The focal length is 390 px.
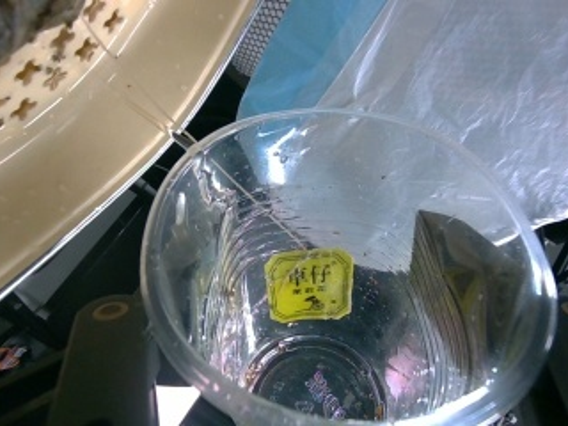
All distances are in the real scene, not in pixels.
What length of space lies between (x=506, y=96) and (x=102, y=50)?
0.13m

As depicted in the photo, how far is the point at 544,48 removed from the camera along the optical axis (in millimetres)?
127

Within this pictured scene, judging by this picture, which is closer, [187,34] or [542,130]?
[187,34]

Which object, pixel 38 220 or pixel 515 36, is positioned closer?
pixel 38 220

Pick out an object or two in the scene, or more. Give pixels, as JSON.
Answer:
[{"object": "cup", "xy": [442, 293]}, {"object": "yellow paper tag", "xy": [309, 284]}]

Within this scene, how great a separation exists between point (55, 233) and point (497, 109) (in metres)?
0.15

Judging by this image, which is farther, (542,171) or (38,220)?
(542,171)

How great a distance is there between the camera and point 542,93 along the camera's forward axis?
13.2 cm

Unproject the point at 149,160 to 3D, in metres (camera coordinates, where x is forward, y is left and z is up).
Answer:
(0.120, 0.042, 0.016)

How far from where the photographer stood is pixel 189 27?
0.378ft

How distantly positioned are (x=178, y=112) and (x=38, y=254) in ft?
0.19

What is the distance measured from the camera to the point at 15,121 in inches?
3.52

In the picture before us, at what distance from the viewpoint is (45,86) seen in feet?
0.29

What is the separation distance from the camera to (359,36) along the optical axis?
0.14 metres

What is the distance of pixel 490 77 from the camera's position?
0.13m

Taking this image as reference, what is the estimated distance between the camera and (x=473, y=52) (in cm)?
13.2

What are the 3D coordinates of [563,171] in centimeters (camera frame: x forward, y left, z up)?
(14.4, -10.6, 1.6)
